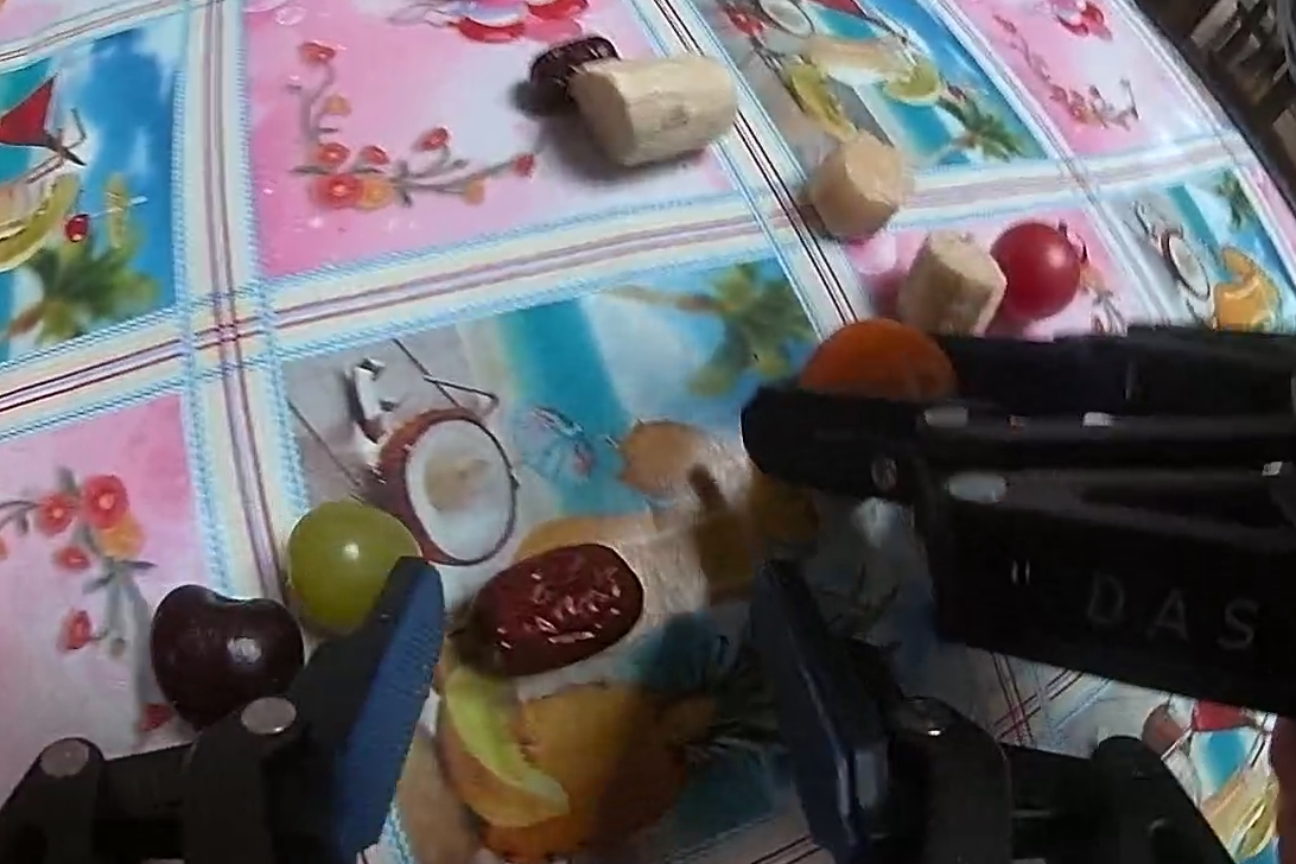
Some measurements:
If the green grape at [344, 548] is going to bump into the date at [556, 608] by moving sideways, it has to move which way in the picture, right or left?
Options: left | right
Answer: right
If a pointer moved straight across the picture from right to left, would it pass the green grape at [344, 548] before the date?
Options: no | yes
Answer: no
